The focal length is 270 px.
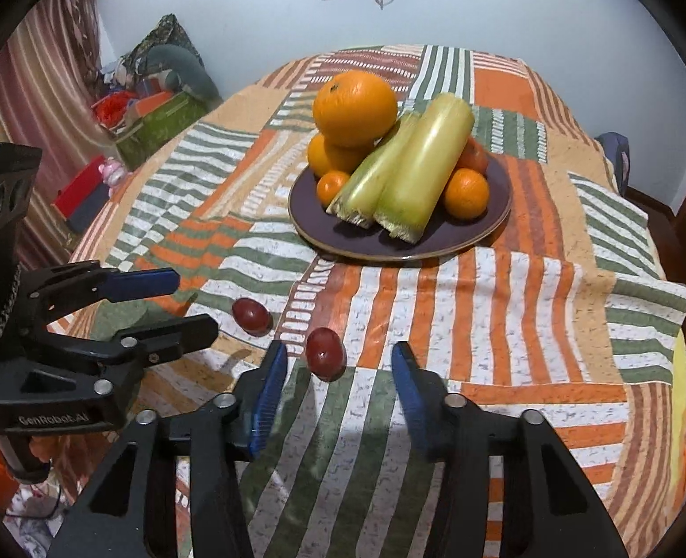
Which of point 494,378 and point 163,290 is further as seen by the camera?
point 163,290

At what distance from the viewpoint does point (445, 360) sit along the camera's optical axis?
0.128 m

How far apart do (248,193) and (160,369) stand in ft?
0.627

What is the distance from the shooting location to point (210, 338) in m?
0.124

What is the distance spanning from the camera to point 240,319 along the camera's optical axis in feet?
0.517

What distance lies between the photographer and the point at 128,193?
29.4 centimetres

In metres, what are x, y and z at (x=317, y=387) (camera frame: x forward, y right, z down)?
(0.136, -0.013, 0.057)

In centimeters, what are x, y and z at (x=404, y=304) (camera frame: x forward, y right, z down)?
(15.5, 3.5, 1.4)

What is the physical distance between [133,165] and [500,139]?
1.749 meters

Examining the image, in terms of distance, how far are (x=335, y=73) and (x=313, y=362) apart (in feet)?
1.550

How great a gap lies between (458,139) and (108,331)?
32.2 cm

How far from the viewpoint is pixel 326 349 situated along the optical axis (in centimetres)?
13.1

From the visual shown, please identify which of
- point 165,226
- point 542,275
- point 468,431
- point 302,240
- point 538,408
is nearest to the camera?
point 468,431

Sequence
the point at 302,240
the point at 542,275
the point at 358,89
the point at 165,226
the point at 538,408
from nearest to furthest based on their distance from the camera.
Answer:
the point at 538,408
the point at 542,275
the point at 358,89
the point at 302,240
the point at 165,226

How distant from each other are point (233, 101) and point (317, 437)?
49.6 cm

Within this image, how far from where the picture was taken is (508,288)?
0.144 m

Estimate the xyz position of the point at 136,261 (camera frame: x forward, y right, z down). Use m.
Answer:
(0.220, -0.209, -0.018)

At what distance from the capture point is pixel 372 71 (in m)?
0.383

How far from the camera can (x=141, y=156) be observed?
1.105m

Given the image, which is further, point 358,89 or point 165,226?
point 165,226

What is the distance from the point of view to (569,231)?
6.47 inches

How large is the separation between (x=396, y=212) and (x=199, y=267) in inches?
6.45
